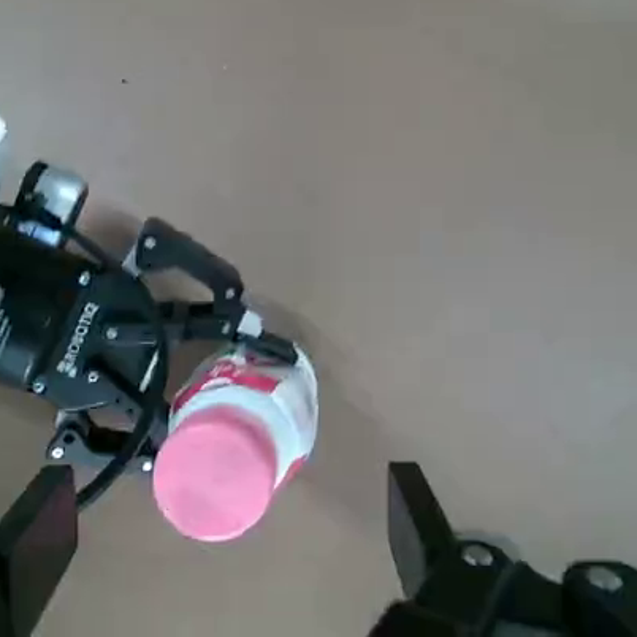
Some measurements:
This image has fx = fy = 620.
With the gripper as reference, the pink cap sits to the left.
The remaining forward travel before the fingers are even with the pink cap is 6.6 centimeters.
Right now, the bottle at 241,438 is 7.1 centimeters from the gripper tips.
